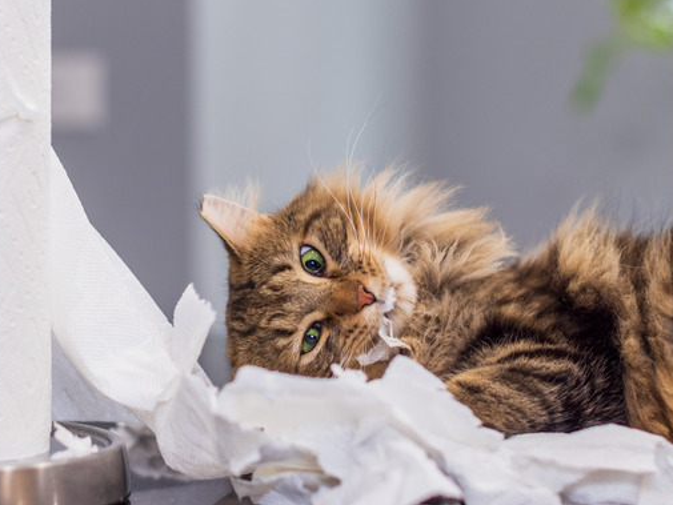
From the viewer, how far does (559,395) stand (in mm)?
916

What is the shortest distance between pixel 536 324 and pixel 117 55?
5.53 feet

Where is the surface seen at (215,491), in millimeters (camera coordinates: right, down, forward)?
(-107, 210, 811)

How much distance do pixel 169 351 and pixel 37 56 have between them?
1.01ft

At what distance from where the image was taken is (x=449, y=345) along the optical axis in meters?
1.08

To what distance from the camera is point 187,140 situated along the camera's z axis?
2.38 metres

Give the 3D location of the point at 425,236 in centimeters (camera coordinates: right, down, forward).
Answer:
(12, -2, 127)

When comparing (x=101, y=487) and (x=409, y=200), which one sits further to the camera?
(x=409, y=200)

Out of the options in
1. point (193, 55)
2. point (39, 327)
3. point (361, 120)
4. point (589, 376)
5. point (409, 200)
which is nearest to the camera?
point (39, 327)

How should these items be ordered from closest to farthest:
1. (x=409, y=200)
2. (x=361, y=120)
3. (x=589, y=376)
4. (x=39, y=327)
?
(x=39, y=327)
(x=589, y=376)
(x=409, y=200)
(x=361, y=120)

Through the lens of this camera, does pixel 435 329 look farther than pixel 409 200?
No

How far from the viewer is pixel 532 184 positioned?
4133 millimetres

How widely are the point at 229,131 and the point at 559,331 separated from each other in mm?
1681

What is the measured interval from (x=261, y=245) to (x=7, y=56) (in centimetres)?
64

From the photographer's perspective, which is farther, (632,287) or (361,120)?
(361,120)

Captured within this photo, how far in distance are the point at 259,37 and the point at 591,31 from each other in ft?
6.24

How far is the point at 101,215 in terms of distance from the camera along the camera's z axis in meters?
2.43

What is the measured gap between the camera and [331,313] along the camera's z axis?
1147mm

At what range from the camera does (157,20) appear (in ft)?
7.80

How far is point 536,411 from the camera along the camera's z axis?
90cm

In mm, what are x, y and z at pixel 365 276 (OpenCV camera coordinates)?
(37, 30, 1160)

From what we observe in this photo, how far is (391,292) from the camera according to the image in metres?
1.15

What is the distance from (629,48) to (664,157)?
0.50m
